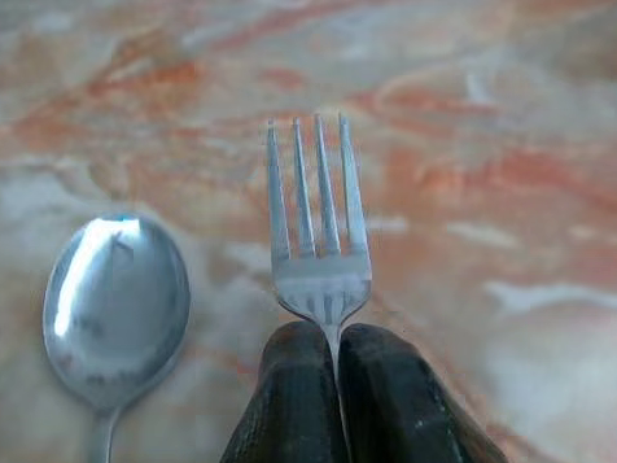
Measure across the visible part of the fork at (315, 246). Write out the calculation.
True size ≈ 2.5 cm
Endpoints: (271, 251), (367, 242)
Size in the image = sqrt((367 - 271)^2 + (251 - 242)^2) = 96 px
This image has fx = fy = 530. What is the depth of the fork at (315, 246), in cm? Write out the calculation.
Depth = focal length * true size / size in the image = 530 * 2.5 / 96 = 13.8 cm
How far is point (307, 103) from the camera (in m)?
0.23
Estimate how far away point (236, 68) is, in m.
0.27
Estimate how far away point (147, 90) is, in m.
0.26
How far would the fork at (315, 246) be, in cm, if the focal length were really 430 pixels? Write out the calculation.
Depth = focal length * true size / size in the image = 430 * 2.5 / 96 = 11.2 cm
